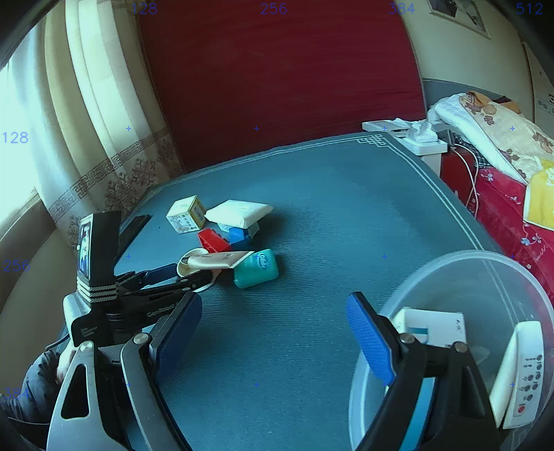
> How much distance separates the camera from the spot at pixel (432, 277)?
14.6 centimetres
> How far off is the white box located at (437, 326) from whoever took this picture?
11.1 centimetres
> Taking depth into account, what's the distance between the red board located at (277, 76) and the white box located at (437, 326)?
127.7 centimetres
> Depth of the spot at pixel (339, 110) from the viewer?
106.1 centimetres
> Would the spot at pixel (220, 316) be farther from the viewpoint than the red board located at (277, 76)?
no
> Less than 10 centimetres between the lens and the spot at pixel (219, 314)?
no
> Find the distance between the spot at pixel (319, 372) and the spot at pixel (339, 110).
130.6 centimetres
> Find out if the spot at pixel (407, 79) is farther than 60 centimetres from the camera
yes
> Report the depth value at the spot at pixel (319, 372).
14.9 centimetres
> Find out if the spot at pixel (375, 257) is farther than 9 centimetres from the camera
yes
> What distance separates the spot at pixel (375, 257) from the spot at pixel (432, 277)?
7.5 centimetres
